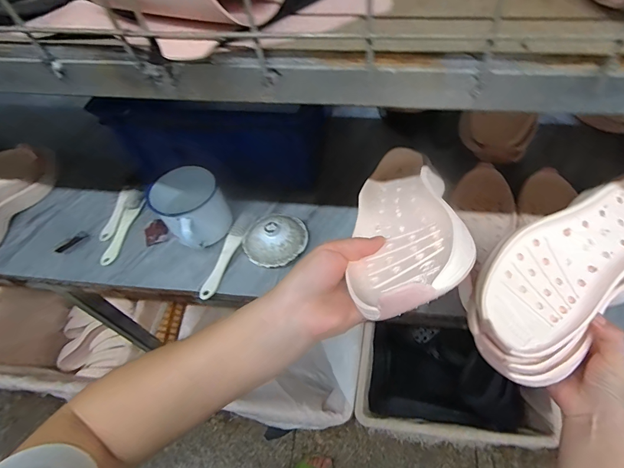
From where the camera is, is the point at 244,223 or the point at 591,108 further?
the point at 244,223

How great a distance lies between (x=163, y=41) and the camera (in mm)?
227

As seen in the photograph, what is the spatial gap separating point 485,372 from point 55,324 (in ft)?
4.501

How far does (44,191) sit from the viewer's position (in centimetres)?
77.3

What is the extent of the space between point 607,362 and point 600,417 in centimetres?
5.2

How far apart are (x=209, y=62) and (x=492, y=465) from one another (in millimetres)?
1413

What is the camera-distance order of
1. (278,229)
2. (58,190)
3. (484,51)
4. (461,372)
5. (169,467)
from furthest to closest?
(169,467) → (461,372) → (58,190) → (278,229) → (484,51)

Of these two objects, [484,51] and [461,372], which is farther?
[461,372]

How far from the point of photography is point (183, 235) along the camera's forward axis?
56.6 centimetres

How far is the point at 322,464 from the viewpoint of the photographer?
1.217 metres

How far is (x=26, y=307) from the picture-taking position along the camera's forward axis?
1.223m

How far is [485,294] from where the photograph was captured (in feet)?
1.034

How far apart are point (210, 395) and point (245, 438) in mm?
1218

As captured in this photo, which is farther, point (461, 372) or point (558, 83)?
point (461, 372)

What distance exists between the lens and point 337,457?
1.259 m

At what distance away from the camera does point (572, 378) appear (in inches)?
13.59

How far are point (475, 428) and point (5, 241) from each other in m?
1.033

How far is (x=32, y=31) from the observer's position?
25.7 cm

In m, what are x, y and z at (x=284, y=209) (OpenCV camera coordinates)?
(-0.045, -0.044, 0.663)

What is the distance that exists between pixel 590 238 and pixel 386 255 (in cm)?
22.4

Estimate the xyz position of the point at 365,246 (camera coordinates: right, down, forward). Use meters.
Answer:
(0.050, 0.012, 0.325)

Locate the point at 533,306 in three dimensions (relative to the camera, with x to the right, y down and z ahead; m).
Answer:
(0.209, 0.068, 0.323)

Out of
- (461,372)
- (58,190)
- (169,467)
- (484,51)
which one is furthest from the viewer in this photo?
(169,467)
